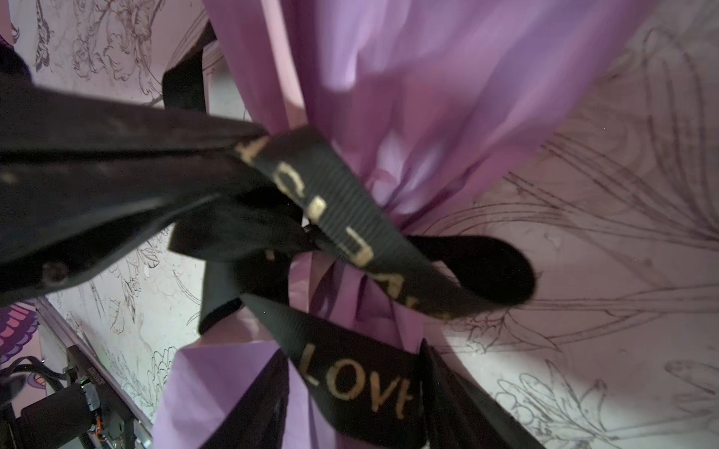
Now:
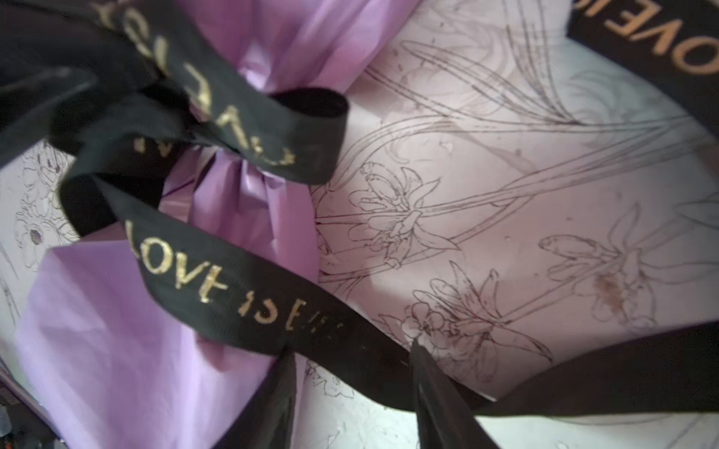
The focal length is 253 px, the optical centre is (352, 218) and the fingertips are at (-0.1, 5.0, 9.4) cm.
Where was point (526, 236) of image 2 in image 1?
[649, 355]
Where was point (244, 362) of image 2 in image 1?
out of view
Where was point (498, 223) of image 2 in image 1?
[612, 333]
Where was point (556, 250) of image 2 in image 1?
[688, 379]
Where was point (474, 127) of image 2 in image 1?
[591, 225]
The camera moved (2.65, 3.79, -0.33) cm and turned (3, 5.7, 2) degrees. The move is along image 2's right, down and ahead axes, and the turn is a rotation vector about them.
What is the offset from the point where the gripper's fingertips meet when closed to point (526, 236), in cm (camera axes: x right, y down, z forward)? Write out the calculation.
Match in image 1: (649, 355)
Lens distortion: small
Without the rotation = (649, 355) rotated by (-3, -5.7, -2) degrees = (606, 348)
Disparity in y = 348 − 236 = 112 px
Pixels from centre = 348 − 218 = 130 px
Depth = (focal length × move down − pixels from centre × move ahead) ÷ disparity = (253 × 3.79 − 130 × (-0.33)) ÷ 112 = (958.87 − (-42.9)) ÷ 112 = 1001.77 ÷ 112 = 8.9 cm
Right of the camera = (x − centre x) × depth ÷ focal length = (526 − 352) × 8.9 ÷ 253 = 6.1 cm
Down from the camera = (y − centre y) × depth ÷ focal length = (236 − 218) × 8.9 ÷ 253 = 0.6 cm
From the fingertips = (right, down, depth) − fingertips = (6.1, 0.6, 8.9) − (-0.1, 5.0, 9.4) = (6.2, -4.4, -0.5) cm
Is that point where the fingertips would close? no
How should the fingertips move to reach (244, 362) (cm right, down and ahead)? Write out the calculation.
Match in image 1: out of view, so can't triangulate
Depth by eye ≈ 8.2 cm
Right of the camera ≈ -3.5 cm
Down from the camera ≈ 4.4 cm
From the fingertips = (right, down, depth) − fingertips = (-3.5, 4.4, 8.2) − (-0.1, 5.0, 9.4) = (-3.4, -0.6, -1.2) cm
Is that point where the fingertips would close? maybe
